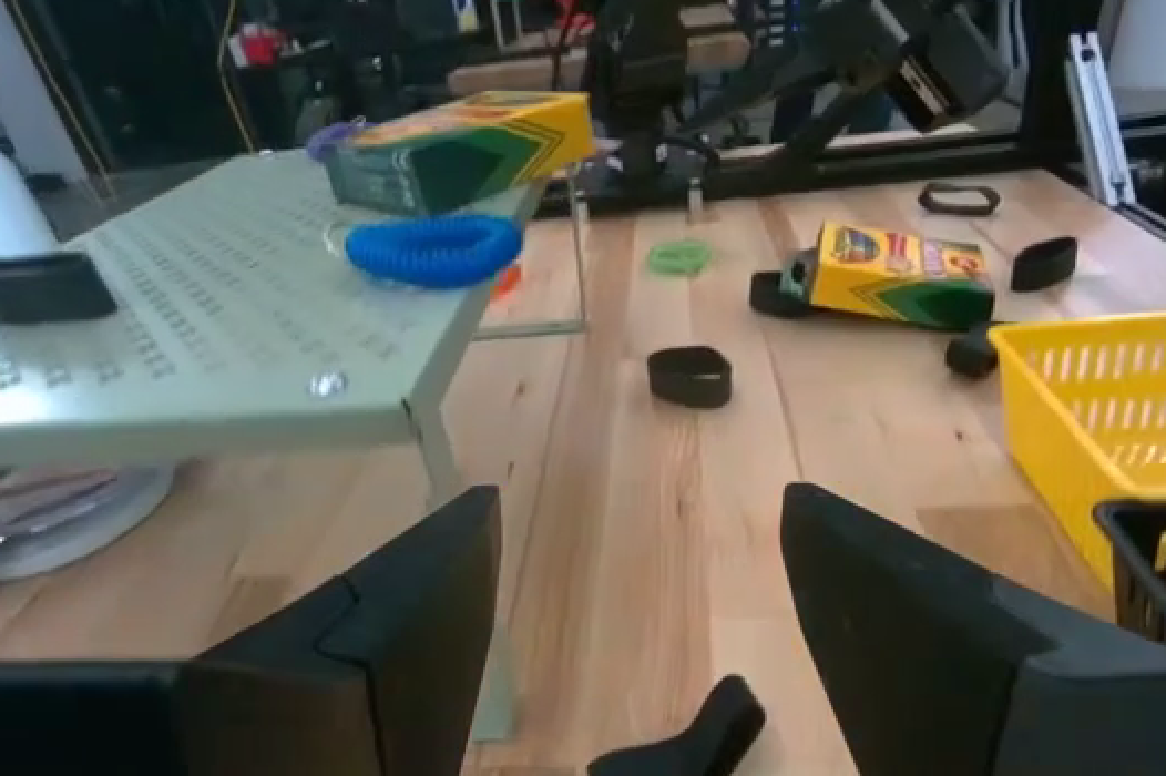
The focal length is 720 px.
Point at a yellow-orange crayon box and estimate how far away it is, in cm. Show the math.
Pixel: (896, 276)
Edge pixels: (792, 260), (992, 291)
Span in the image = sqrt((992 - 792)**2 + (291 - 260)**2) = 202 px
Physical span ~ 11.7 cm
Depth = focal length * physical span / span in the image = 720 * 11.7 / 202 = 41.7 cm
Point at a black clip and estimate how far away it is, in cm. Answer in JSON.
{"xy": [945, 207], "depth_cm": 58.1}
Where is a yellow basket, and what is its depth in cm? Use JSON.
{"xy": [1142, 393], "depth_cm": 30.5}
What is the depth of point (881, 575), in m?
0.077
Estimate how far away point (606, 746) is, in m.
0.228
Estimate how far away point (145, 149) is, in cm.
441.4
